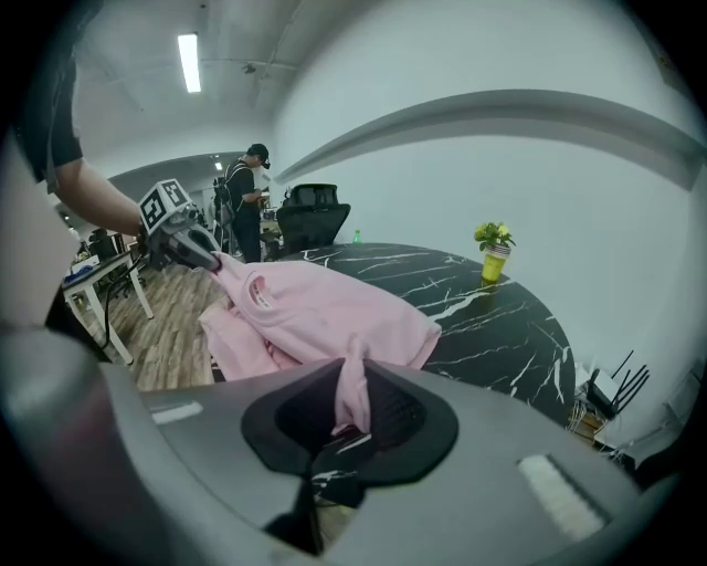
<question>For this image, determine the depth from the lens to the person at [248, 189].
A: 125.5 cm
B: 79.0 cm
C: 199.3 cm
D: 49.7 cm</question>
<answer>A</answer>
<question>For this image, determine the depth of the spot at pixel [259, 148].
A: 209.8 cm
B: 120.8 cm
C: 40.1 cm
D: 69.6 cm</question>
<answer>B</answer>
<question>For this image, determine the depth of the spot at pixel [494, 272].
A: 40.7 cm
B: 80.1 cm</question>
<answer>A</answer>
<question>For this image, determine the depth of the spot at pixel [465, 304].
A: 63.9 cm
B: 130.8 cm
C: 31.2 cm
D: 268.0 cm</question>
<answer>C</answer>
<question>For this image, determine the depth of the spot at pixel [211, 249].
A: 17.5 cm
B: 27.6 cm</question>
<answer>B</answer>
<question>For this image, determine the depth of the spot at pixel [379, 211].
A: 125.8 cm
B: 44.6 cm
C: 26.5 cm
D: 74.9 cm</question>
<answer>A</answer>
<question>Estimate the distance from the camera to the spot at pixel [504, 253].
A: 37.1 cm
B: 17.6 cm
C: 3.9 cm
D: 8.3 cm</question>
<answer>A</answer>
